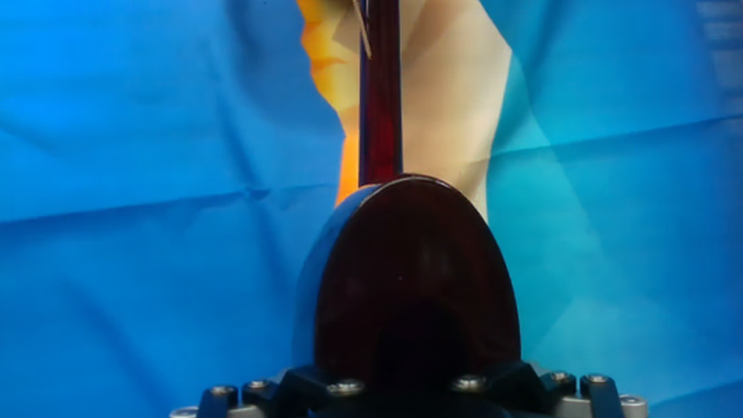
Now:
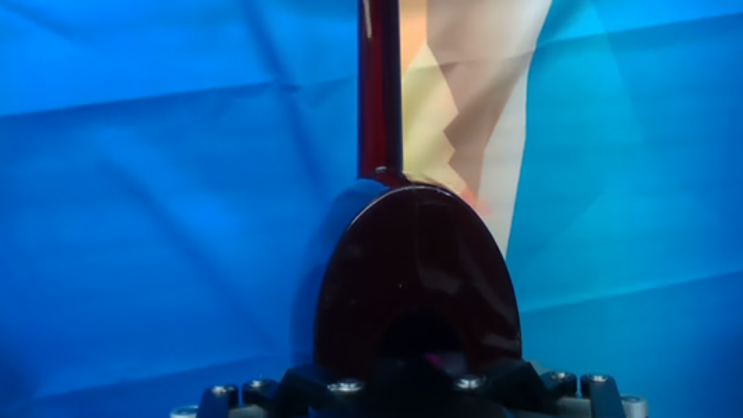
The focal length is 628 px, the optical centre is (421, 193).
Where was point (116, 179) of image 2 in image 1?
[70, 296]
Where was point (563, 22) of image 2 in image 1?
[513, 135]
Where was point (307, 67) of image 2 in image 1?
[278, 176]
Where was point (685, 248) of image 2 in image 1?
[662, 362]
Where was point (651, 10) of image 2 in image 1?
[590, 124]
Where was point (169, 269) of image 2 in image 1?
[113, 404]
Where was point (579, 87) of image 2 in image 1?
[535, 194]
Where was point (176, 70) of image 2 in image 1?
[149, 180]
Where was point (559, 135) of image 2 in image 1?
[522, 242]
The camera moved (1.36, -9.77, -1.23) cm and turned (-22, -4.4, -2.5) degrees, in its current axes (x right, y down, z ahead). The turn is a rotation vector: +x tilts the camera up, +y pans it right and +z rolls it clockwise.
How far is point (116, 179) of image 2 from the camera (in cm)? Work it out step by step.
Match in image 1: (70, 296)
Lens distortion: small
Without the rotation = (70, 296) rotated by (22, 4.4, 2.5) degrees = (127, 38)
Shift in y = 38 - 179 = -141 px
Pixels from centre = 38 - 193 = -155 px
Depth = (focal length * move down - pixels from centre * move ahead) / shift = (628 * (-9.77) - (-155) * (-1.23)) / (-141) = (-6135.56 - 190.65) / (-141) = -6326.21 / (-141) = 44.9 cm
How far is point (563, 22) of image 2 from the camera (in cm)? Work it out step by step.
Match in image 1: (513, 135)
Lens distortion: small
Without the rotation = (513, 135) rotated by (22, 4.4, 2.5) degrees = (586, -128)
Shift in y = -128 - 22 = -150 px
Pixels from centre = -128 - 193 = -321 px
Depth = (focal length * move down - pixels from centre * move ahead) / shift = (628 * (-9.77) - (-321) * (-1.23)) / (-150) = (-6135.56 - 394.83) / (-150) = -6530.39 / (-150) = 43.5 cm
